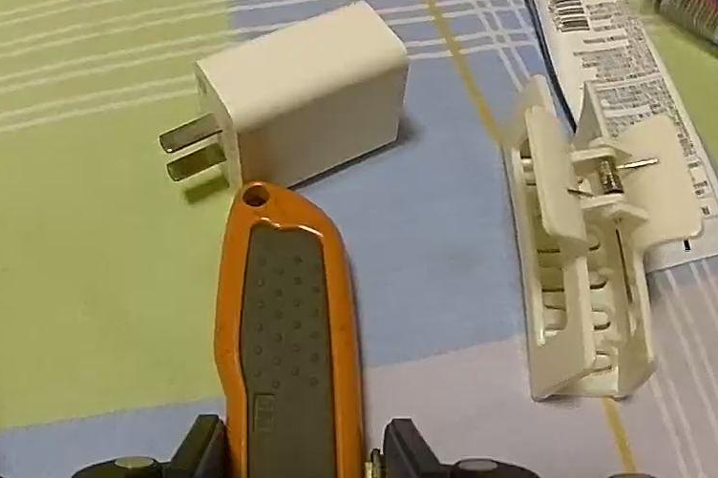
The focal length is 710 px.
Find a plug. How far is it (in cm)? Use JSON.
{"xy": [310, 94], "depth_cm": 16.3}
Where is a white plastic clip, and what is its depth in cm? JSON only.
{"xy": [591, 202], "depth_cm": 14.6}
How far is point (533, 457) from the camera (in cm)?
16.1
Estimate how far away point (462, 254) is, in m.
0.18
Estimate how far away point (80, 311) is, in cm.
17.5
